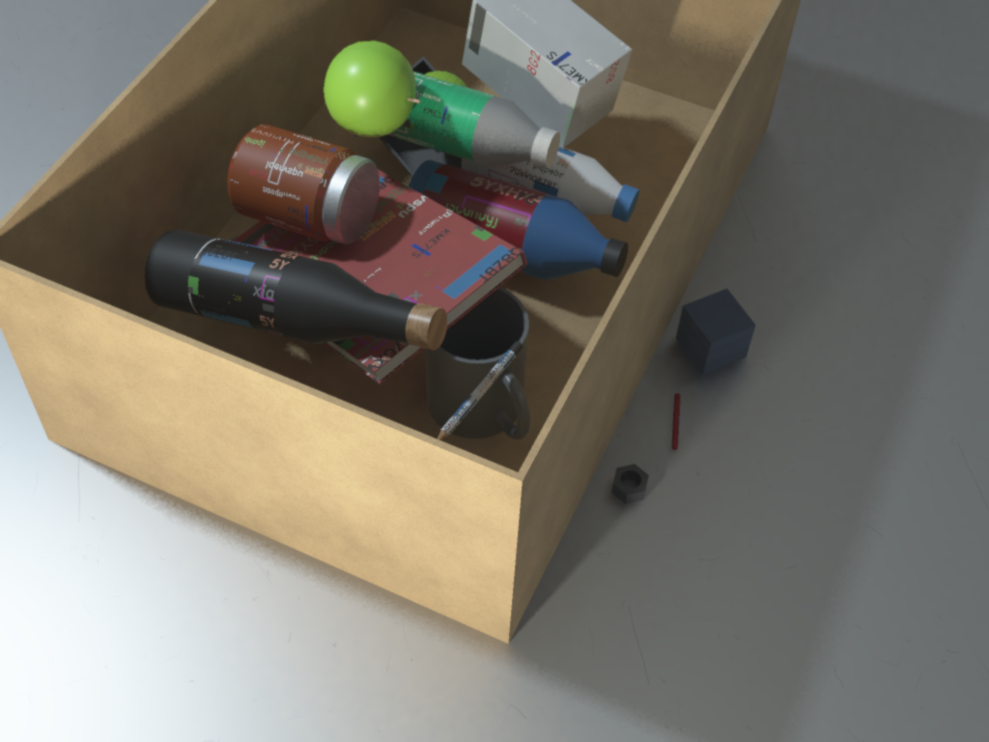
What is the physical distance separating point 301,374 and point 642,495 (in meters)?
0.295

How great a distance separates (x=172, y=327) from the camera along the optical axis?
1128 mm

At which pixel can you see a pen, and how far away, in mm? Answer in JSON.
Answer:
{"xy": [480, 390], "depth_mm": 970}

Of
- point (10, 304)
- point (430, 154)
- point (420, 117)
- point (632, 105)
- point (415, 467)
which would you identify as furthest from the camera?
point (632, 105)

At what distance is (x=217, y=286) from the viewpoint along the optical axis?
973 millimetres

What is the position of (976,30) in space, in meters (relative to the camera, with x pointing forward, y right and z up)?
(1.394, 0.500, 0.353)

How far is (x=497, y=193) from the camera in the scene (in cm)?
111.6

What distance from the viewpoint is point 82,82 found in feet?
4.292

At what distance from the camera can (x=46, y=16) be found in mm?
1365

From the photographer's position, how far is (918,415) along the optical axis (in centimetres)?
109.9

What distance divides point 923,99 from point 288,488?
77.4cm

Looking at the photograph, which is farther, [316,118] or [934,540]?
[316,118]

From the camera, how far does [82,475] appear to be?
104.2 centimetres

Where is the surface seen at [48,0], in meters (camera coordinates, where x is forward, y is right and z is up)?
(1.380, -0.458, 0.380)

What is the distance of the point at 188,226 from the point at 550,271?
1.011 feet

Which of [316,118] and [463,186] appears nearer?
[463,186]

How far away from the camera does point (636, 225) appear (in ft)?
3.977

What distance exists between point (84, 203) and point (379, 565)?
13.37 inches
